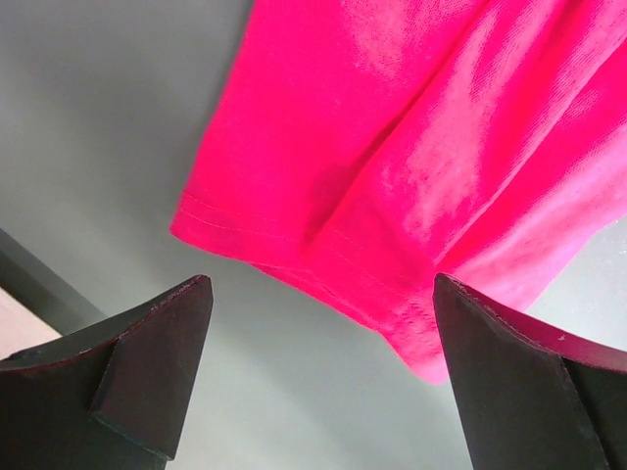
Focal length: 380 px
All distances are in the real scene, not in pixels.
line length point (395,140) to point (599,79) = 0.07 m
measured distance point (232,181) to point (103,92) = 0.06 m
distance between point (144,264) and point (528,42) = 0.18 m
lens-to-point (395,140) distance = 0.14 m
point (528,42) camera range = 0.13 m
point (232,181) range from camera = 0.15 m
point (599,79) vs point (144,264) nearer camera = Point (599,79)
